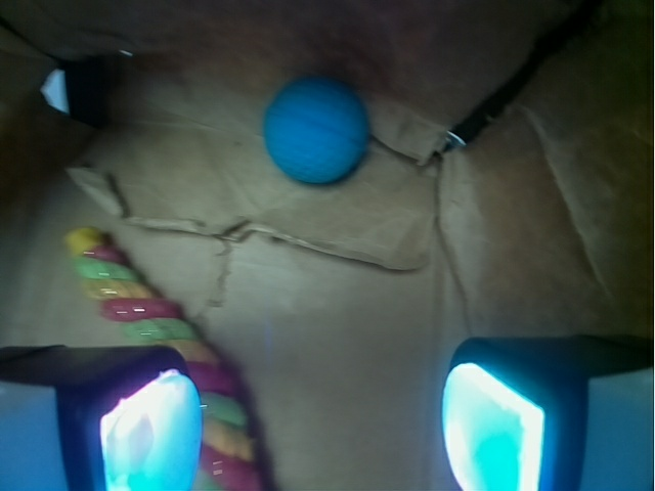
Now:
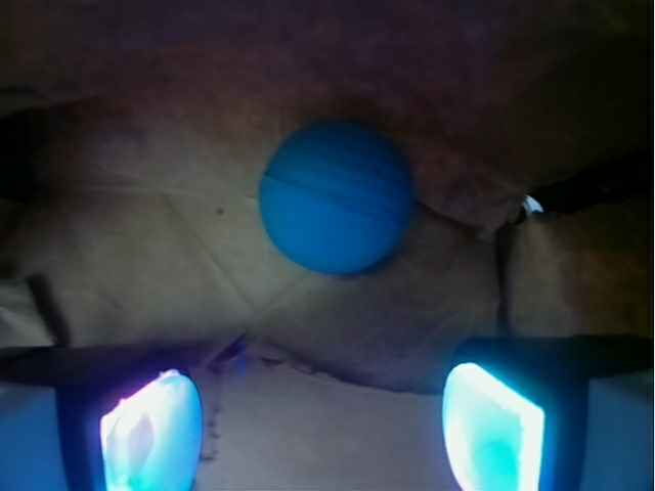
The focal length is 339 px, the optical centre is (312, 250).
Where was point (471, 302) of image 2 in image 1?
[412, 212]
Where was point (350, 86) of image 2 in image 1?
[328, 53]
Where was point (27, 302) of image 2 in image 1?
[104, 183]
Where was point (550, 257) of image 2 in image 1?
[467, 178]
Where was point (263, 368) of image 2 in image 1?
[260, 246]
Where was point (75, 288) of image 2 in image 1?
[133, 184]
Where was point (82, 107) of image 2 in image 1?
[150, 61]
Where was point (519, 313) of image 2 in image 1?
[447, 221]
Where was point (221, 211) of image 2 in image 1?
[238, 143]
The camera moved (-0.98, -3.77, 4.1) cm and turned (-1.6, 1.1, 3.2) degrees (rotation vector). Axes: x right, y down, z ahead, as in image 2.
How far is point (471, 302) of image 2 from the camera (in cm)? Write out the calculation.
Match in image 1: (412, 212)
Lens distortion: small
With the camera's turn undone = (412, 212) rotated by (1.6, -1.1, -3.2) degrees = (403, 197)
Shift in y = 197 − 302 = -105 px
Pixels from centre = 197 − 250 = -53 px
Depth = (focal length × move down − pixels from centre × move ahead) / shift = (339 × (-3.77) − (-53) × 4.1) / (-105) = (-1278.03 − (-217.3)) / (-105) = -1060.73 / (-105) = 10.1 cm
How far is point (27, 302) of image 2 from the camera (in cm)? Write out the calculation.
Match in image 1: (104, 183)
Lens distortion: too large to triangulate
Depth ≈ 8.0 cm
